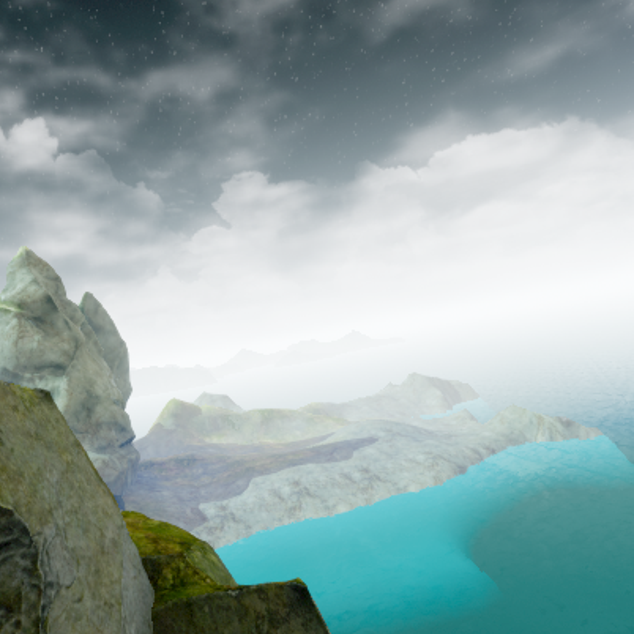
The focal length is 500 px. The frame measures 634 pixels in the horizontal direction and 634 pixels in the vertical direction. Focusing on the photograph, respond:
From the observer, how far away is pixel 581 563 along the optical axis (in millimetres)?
54136

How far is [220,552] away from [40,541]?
41395 mm

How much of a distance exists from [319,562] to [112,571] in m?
38.4

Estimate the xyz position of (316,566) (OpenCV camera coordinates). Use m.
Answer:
(-0.52, 19.70, 42.68)

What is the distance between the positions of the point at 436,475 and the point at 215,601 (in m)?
47.6

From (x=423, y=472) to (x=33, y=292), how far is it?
153ft

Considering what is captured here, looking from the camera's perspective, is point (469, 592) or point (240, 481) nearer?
point (469, 592)

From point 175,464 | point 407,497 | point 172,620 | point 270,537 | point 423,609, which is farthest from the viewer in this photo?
point 175,464

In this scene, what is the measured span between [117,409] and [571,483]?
5004 cm

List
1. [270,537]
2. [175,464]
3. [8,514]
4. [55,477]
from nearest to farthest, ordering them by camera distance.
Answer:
[8,514] < [55,477] < [270,537] < [175,464]

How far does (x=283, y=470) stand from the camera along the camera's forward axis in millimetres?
55160

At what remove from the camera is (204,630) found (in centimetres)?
956

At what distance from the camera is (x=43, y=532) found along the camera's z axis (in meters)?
7.08

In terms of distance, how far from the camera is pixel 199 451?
66057 millimetres

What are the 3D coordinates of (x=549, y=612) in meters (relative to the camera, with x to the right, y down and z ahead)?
(18.34, 23.83, 47.00)

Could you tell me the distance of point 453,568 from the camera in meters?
40.7

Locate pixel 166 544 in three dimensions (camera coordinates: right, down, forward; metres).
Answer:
(-3.46, 5.06, 11.45)

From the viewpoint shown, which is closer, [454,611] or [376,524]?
[454,611]

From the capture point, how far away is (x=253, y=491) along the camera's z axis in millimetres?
51946

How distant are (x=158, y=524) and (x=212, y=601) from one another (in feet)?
11.9

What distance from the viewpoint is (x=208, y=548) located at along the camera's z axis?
500 inches

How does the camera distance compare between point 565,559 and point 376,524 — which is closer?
point 376,524

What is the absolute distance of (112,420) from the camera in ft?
172
